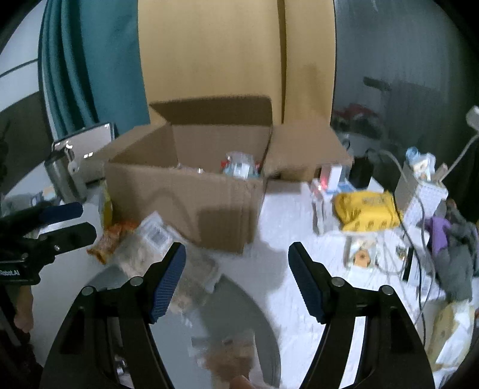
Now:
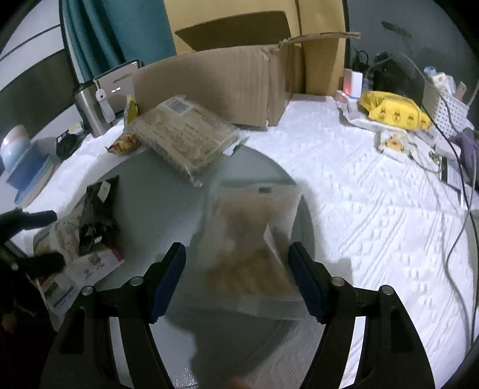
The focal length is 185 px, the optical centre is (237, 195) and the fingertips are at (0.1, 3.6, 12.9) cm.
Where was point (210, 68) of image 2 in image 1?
[188, 191]
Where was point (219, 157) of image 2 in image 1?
[202, 297]
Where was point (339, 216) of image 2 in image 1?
[301, 344]
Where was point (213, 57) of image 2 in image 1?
[192, 182]
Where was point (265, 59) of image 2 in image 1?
[247, 195]
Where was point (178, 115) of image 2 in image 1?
[159, 250]
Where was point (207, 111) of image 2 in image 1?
[186, 242]
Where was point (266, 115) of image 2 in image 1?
[244, 241]
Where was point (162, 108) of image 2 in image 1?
[143, 242]
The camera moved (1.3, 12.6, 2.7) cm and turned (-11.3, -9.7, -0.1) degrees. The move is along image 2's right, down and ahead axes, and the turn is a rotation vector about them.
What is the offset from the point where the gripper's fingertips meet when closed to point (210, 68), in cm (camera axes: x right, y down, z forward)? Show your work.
In image 1: (188, 191)
Lens distortion: too large to triangulate
Depth ≈ 20.8 cm
Right of the camera ≈ -3.8 cm
Down from the camera ≈ -17.5 cm
From the fingertips = (right, down, depth) − fingertips = (-3.8, -17.5, 20.8) − (0.1, 3.6, 12.9) = (-3.9, -21.1, 7.9) cm
If I closed now, would that point be between the fingertips? no
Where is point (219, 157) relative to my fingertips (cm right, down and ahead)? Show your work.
In image 1: (202, 297)
Lens distortion: too large to triangulate
Depth ≈ 21.7 cm
Right of the camera = (x − centre x) × depth ÷ focal length = (219 − 237) × 21.7 ÷ 185 = -2.1 cm
Down from the camera = (y − centre y) × depth ÷ focal length = (157 − 195) × 21.7 ÷ 185 = -4.5 cm
From the fingertips = (right, down, depth) − fingertips = (-2.1, -4.5, 21.7) − (0.1, 3.6, 12.9) = (-2.2, -8.1, 8.8) cm
If I closed now, would that point be between the fingertips? no
